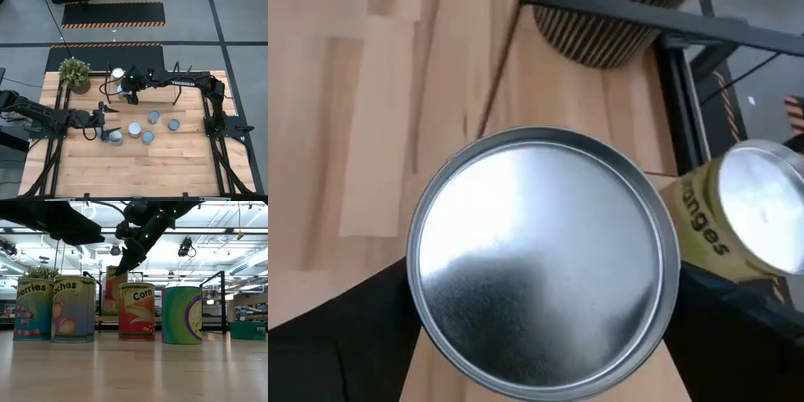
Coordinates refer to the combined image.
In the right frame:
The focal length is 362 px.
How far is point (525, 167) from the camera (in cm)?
11.2
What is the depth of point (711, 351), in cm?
7.6
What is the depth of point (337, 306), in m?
0.070
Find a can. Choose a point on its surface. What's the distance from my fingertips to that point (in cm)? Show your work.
Where the fingertips would meet: pixel (544, 263), depth ≈ 10.9 cm
Can: pixel (542, 262), depth ≈ 10.5 cm
Ahead = object depth - fingertip depth = 10.5 - 10.9 = -0.4 cm
Right of the fingertips ≈ -0.1 cm
Down from the fingertips ≈ -0.1 cm
Straight-line distance = sqrt(ahead^2 + right^2 + down^2) = sqrt((-0.4)^2 + (-0.1)^2 + (-0.1)^2) = 0.4 cm
